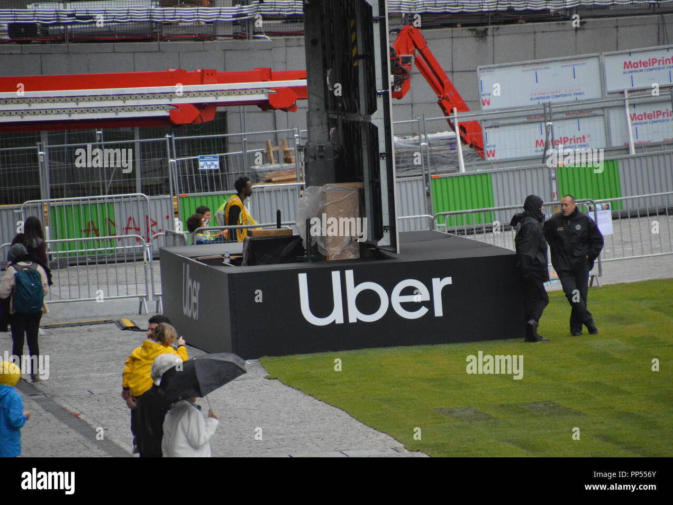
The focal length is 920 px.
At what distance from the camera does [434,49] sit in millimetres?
29790

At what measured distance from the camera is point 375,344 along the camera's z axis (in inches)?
464

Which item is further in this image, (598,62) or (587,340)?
(598,62)

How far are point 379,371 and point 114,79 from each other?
1384cm

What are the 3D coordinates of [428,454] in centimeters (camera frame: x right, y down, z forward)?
(75, 165, 753)

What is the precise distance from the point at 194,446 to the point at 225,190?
17384 mm

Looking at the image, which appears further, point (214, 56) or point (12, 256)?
point (214, 56)

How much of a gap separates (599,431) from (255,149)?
19615 mm

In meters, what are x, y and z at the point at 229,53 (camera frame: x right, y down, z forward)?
(-3.17, -5.90, 27.41)

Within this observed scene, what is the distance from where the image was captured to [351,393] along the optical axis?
9797 millimetres

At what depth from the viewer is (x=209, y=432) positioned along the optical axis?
599 centimetres

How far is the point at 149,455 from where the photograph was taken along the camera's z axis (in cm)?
623

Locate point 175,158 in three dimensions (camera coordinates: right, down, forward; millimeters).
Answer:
(-3833, -2247, 21962)

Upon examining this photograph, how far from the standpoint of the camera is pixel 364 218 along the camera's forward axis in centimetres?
1234

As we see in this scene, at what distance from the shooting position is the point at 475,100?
30208mm

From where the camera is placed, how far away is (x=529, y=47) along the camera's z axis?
30220 mm

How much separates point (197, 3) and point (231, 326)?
21.6 metres

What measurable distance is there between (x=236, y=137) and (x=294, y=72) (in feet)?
12.1

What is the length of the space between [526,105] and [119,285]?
1293cm

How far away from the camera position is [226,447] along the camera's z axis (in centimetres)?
810
